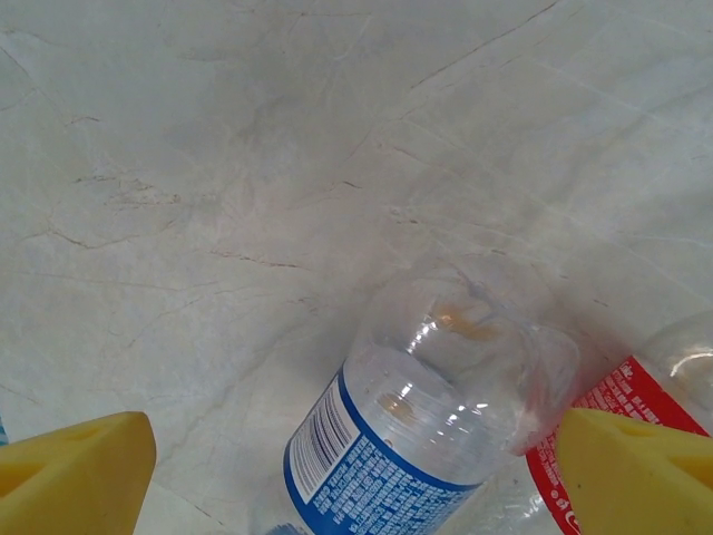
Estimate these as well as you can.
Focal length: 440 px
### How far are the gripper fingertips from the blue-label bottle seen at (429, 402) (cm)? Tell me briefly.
3.6 cm.

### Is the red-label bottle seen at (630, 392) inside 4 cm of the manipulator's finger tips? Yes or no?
no

